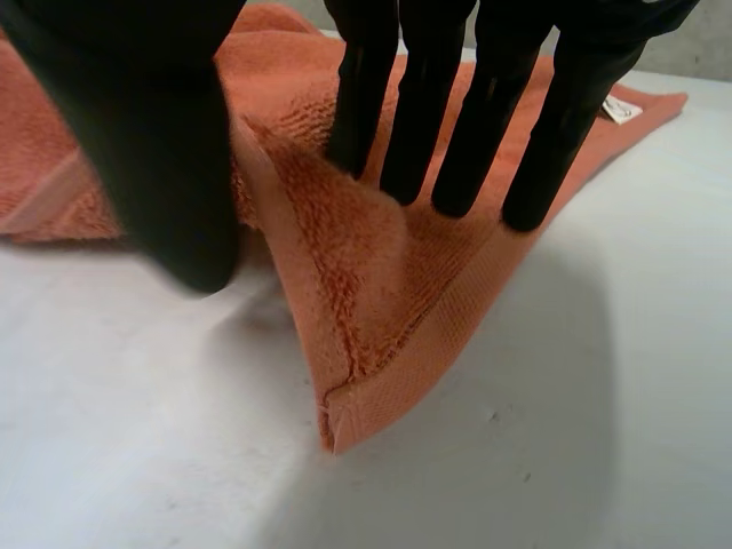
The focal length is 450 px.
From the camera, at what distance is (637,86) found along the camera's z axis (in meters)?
0.44

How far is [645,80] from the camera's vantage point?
1.541ft
